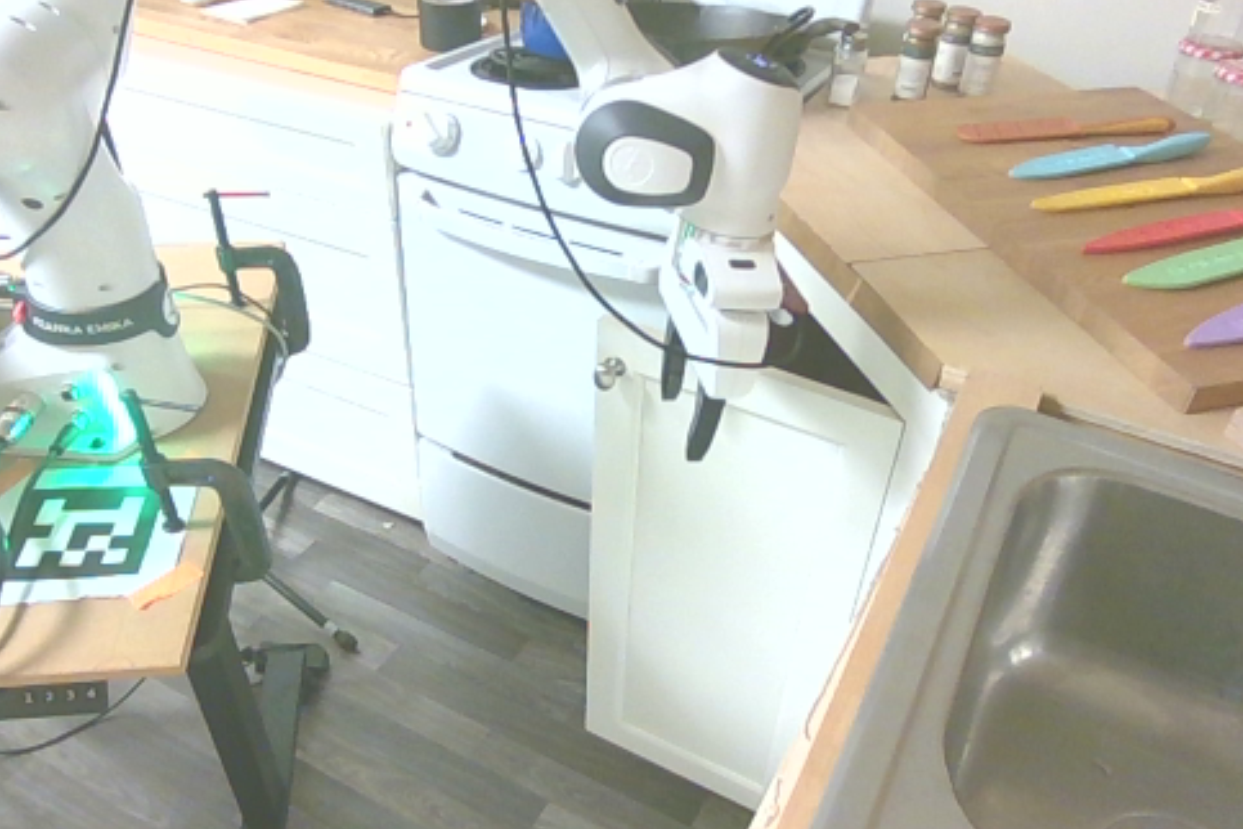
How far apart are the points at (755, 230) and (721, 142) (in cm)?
8.0
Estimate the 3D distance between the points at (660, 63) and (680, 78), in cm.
8.7
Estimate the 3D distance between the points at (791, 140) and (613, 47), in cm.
18.0
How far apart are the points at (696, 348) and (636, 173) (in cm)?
17.1
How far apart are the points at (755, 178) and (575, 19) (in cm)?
20.5
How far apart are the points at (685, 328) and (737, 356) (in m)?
0.097
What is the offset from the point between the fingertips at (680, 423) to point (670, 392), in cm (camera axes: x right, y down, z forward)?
-0.9, -3.1, 2.6
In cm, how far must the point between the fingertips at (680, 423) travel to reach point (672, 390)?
4.2
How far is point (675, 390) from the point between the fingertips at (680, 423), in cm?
4.2
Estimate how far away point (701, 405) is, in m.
0.905
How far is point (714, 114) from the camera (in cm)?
77.4
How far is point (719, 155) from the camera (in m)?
0.789
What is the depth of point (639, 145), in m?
0.772
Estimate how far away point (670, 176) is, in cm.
78.3
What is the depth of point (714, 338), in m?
0.823
